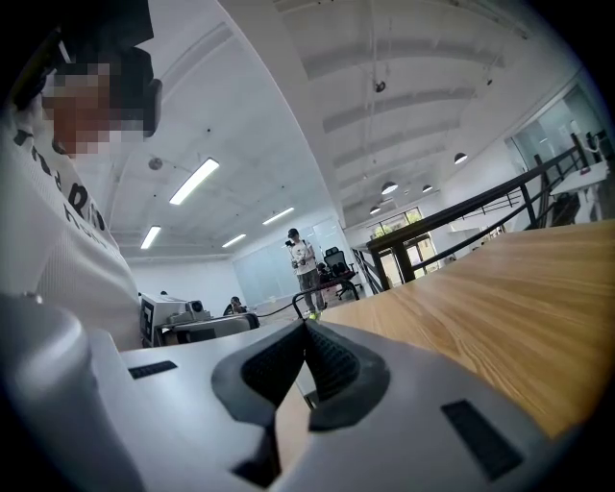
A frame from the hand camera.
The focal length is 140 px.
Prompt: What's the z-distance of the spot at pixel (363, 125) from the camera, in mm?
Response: 2798

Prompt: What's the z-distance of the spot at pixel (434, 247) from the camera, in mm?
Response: 5906

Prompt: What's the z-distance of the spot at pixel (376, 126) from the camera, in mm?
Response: 2868

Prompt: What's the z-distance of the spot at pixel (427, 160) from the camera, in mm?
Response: 4582

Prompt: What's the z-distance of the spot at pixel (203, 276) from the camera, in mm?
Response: 5056

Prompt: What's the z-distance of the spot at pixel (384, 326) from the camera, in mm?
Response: 398

